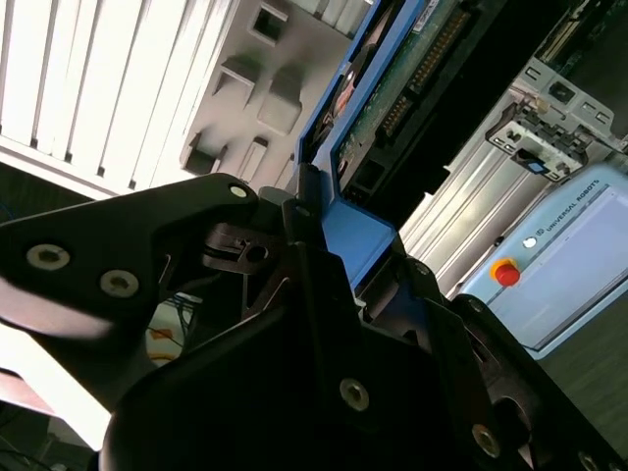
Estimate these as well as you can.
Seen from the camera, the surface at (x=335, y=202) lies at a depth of 12.8 centimetres.
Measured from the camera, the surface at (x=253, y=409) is 6.3 centimetres away.
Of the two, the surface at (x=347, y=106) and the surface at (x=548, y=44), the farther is the surface at (x=548, y=44).
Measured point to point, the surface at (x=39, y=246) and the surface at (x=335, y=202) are 8.3 centimetres apart.
